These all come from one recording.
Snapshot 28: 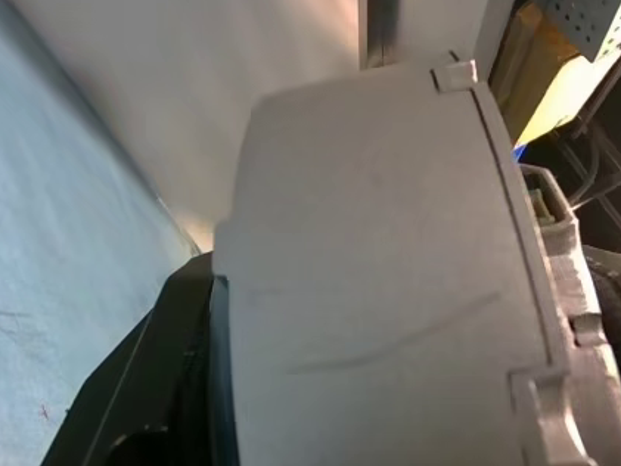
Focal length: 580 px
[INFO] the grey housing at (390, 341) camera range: 2.5 in
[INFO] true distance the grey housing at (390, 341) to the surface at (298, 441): 0.6 in
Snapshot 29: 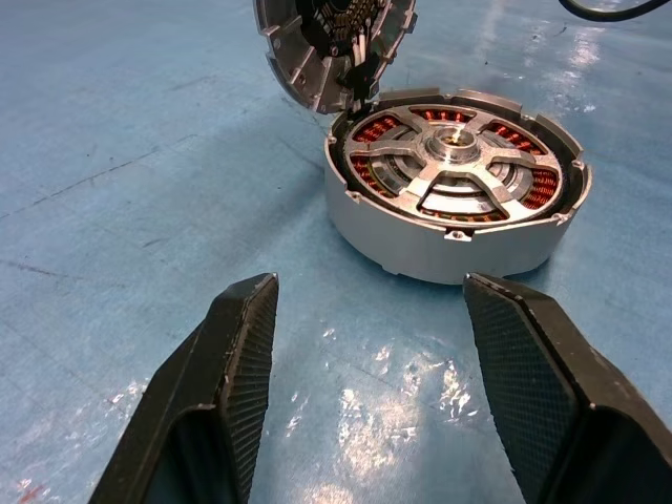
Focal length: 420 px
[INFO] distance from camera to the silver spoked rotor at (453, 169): 5.6 in
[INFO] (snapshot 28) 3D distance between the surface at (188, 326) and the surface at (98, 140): 24.1 in
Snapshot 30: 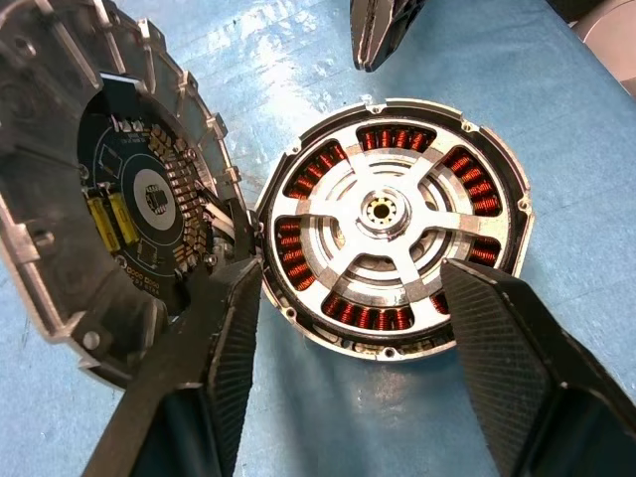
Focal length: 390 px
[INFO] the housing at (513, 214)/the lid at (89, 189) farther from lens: the housing
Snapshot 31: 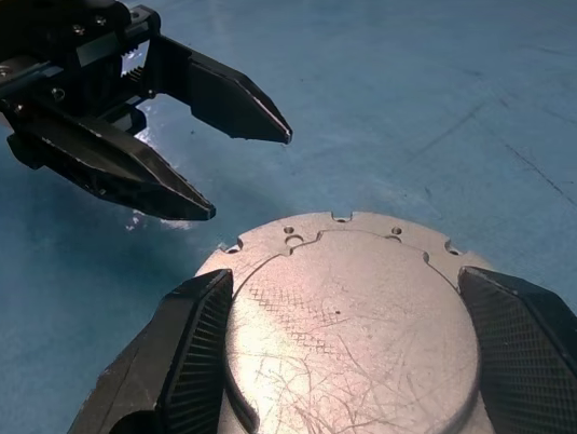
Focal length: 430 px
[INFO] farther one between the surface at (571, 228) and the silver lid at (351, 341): the surface at (571, 228)
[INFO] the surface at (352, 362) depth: 3.4 in
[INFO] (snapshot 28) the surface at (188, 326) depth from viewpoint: 2.8 in
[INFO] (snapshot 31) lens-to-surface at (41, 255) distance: 7.3 in
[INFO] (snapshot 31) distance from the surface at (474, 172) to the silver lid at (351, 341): 5.5 in
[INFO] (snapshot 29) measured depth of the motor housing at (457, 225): 4.9 in
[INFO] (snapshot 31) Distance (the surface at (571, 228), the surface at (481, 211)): 1.3 in
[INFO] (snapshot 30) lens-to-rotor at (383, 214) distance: 5.3 in
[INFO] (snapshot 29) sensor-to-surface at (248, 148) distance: 7.9 in
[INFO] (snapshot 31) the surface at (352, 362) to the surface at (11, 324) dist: 5.4 in
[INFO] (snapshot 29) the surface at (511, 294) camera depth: 3.5 in
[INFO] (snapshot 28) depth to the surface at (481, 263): 2.5 in
